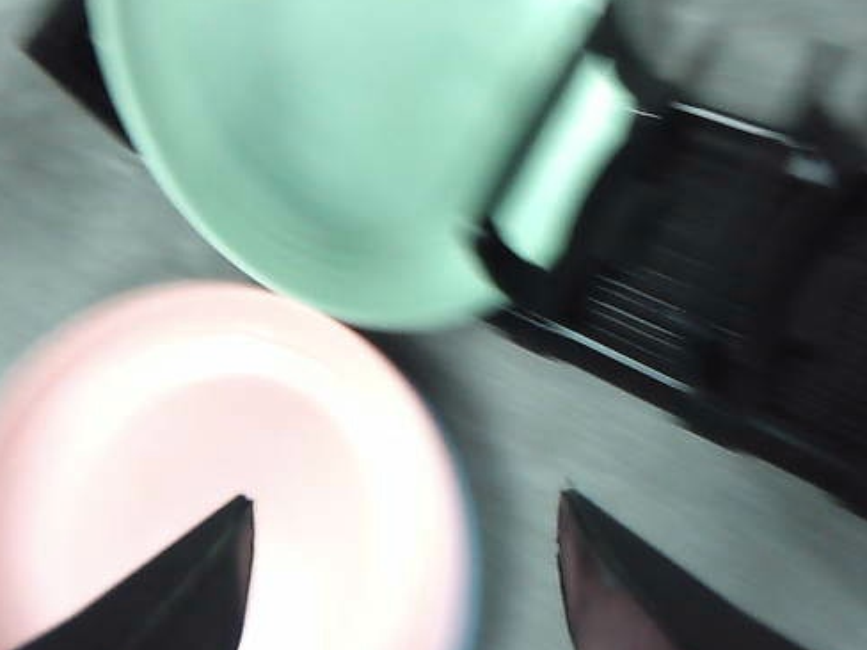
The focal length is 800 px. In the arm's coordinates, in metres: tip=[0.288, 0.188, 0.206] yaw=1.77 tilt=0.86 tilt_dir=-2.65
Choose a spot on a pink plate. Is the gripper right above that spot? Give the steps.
Pink plate: at (194, 491)
Spot straight below the gripper: (562, 629)
Offset right in the picture ≈ -0.140 m
Offset up in the picture ≈ 0.053 m
Picture right, in the arm's axes = (cos(yaw), sin(yaw)) = (cos(1.77), sin(1.77)) = (-0.198, 0.980)
Picture up, in the arm's axes = (-sin(yaw), cos(yaw)) = (-0.980, -0.198)
Move = offset right × picture right + offset up × picture up = -0.140 × (-0.198, 0.980) + 0.053 × (-0.980, -0.198) = (-0.024, -0.148) m
New position = tip + move = (0.288, 0.188) + (-0.024, -0.148) = (0.264, 0.040) m
Length of the move = √((-0.024)² + (-0.148)²) = 0.150 m
Lined up (within 0.02 m)? 0.150 ≥ 0.02, so no
